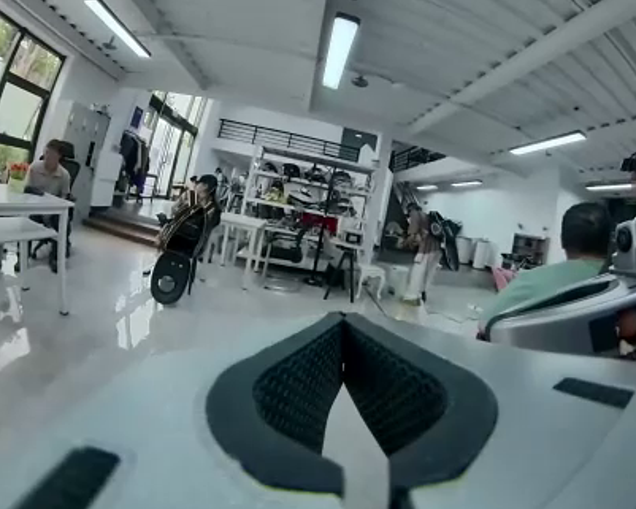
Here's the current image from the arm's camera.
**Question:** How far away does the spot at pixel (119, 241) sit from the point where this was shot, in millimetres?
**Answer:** 3118 mm

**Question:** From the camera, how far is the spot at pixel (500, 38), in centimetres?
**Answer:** 120.4 cm

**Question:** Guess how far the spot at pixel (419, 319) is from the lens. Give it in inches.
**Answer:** 109.0 in

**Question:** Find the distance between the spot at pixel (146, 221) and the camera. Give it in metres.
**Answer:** 3.769 m

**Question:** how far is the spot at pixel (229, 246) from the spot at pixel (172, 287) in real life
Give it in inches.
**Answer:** 64.5 in

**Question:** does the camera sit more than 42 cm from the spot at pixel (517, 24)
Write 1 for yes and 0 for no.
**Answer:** 1

